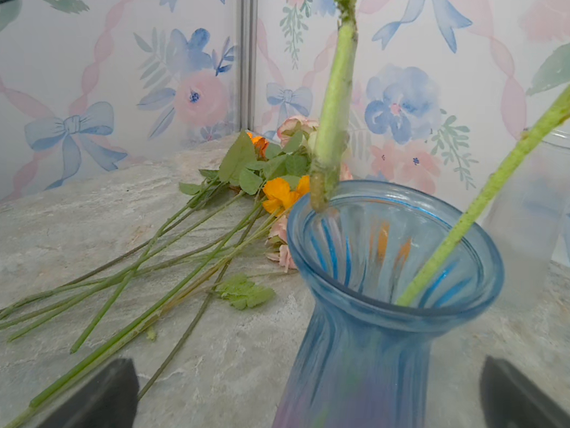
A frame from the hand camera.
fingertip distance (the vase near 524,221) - 41.3 centimeters
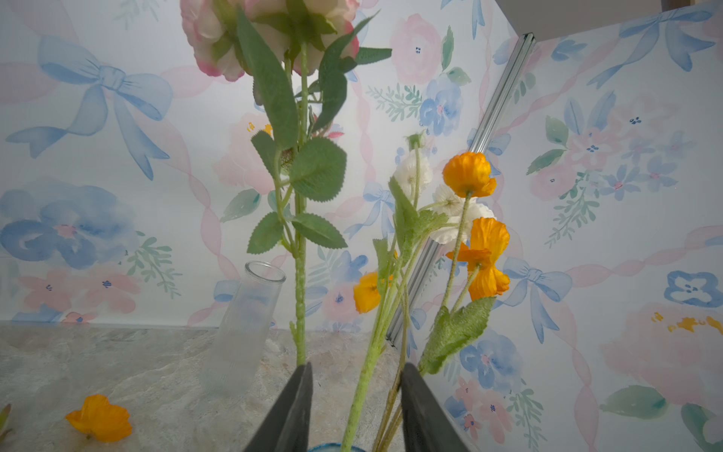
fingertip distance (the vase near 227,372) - 43.4 centimeters
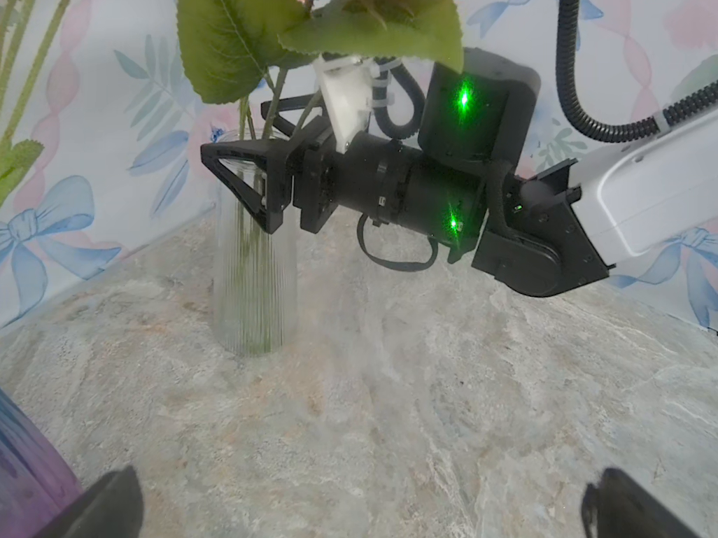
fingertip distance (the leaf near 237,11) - 20.8 centimeters
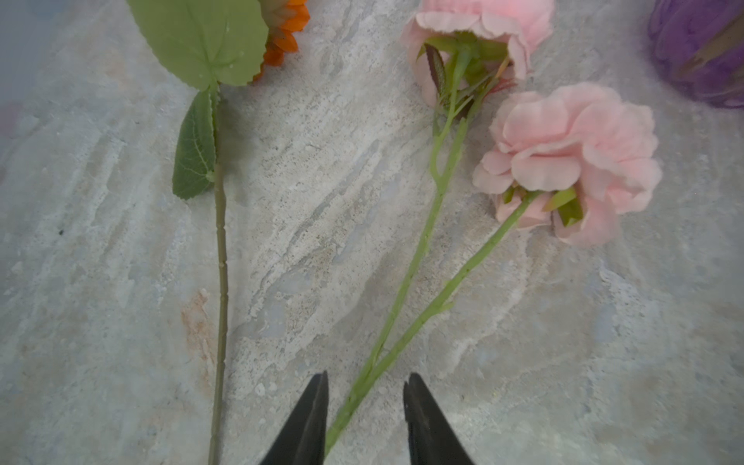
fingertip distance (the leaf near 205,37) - 18.1 centimeters
